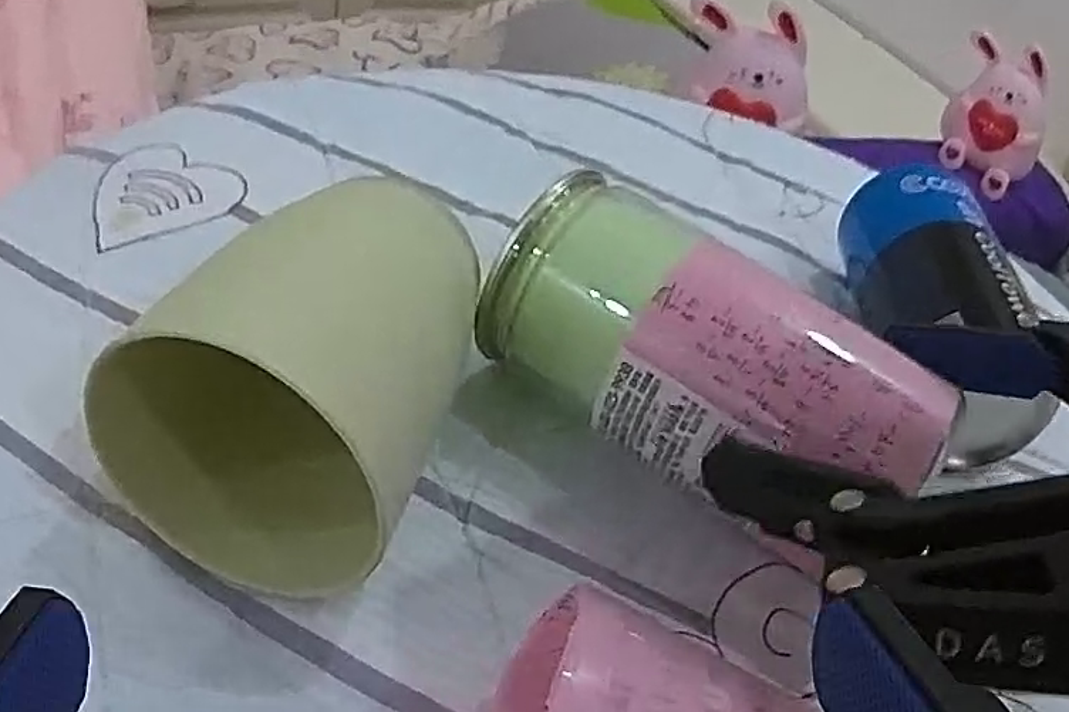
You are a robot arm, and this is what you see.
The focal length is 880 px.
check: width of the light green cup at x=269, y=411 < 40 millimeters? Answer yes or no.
no
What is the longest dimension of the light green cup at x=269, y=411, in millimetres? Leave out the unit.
114
